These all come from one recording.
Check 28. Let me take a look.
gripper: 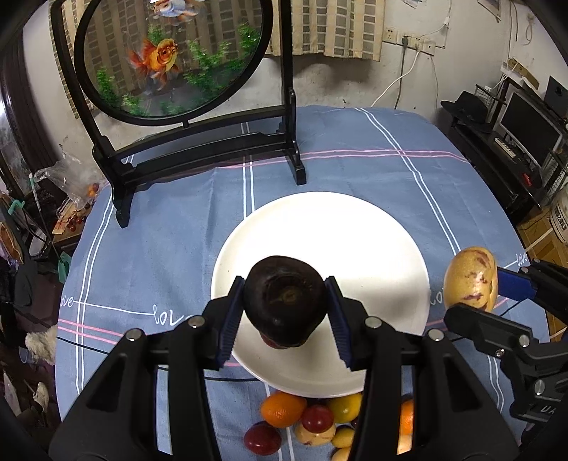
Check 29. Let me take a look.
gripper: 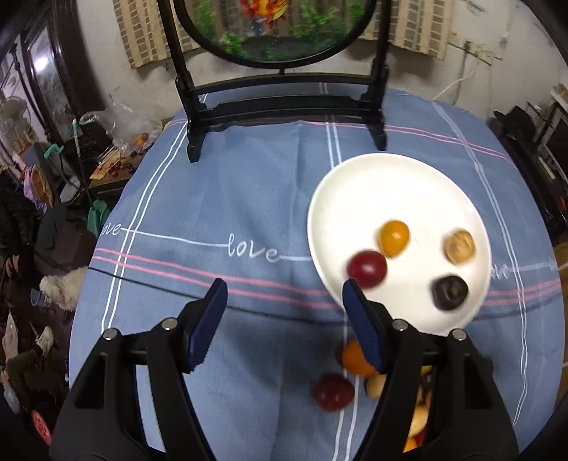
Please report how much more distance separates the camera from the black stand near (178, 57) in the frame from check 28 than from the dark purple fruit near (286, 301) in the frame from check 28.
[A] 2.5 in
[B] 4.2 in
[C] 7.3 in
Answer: [B]
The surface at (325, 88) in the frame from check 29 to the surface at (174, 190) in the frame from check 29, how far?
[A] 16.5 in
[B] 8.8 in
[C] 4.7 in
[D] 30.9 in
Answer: [A]
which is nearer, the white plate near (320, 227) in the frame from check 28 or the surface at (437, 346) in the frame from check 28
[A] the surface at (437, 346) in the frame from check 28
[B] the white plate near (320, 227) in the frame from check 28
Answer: [A]
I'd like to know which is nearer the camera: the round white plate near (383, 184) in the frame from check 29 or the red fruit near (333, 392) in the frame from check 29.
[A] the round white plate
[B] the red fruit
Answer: [B]
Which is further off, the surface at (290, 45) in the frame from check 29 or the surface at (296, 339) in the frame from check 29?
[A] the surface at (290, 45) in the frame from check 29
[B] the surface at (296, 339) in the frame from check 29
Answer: [A]
